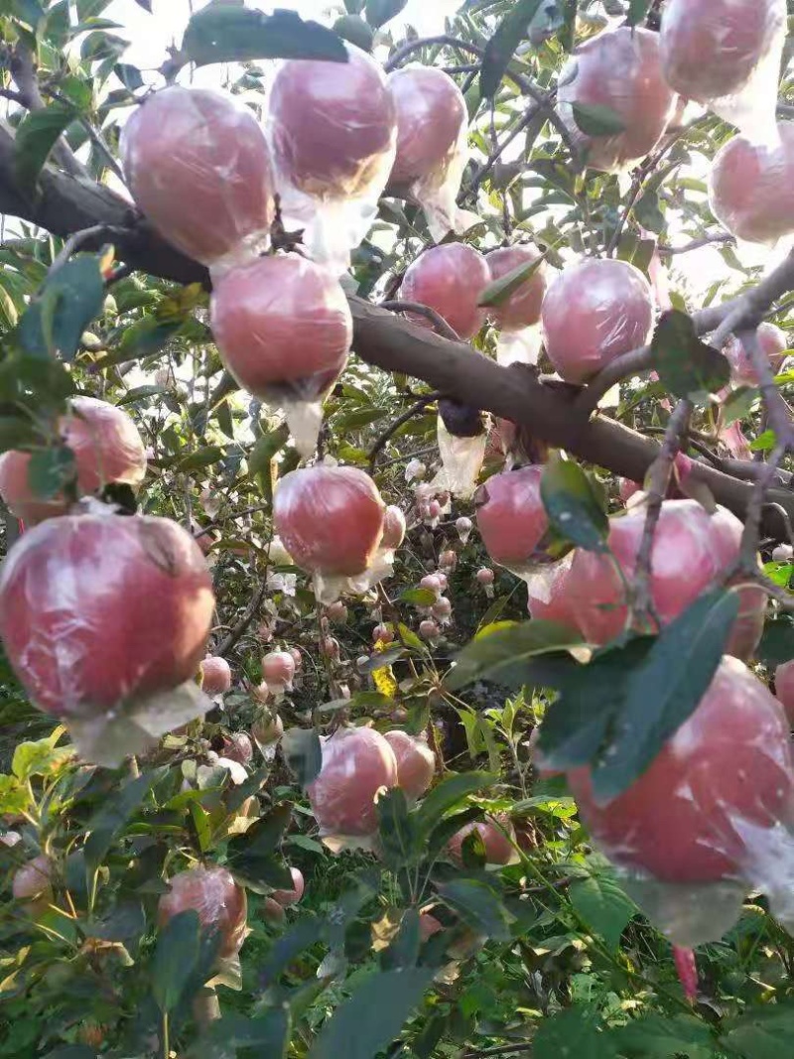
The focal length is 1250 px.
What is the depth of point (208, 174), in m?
0.687
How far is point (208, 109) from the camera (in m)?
0.702
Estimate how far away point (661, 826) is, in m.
0.554
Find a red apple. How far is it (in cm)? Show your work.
Position in the image: (200, 172)
Endpoints: (160, 93), (238, 250)
Apparent size = sqrt((238 - 160)**2 + (250 - 93)**2) = 175 px
True size ~ 9.8 cm
Depth = focal length * true size / apparent size = 1250 * 9.8 / 175 = 70.0 cm
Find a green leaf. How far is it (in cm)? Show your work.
Position in the image: (665, 691)
Endpoints: (597, 799), (727, 591)
Apparent size = sqrt((727 - 597)**2 + (799 - 591)**2) = 245 px
True size ~ 10.0 cm
Depth = focal length * true size / apparent size = 1250 * 10.0 / 245 = 51.0 cm
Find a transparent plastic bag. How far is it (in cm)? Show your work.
Position in the image: (331, 151)
Endpoints: (331, 271), (348, 45)
Apparent size = sqrt((348 - 331)**2 + (271 - 45)**2) = 227 px
True size ~ 13.4 cm
Depth = focal length * true size / apparent size = 1250 * 13.4 / 227 = 73.8 cm
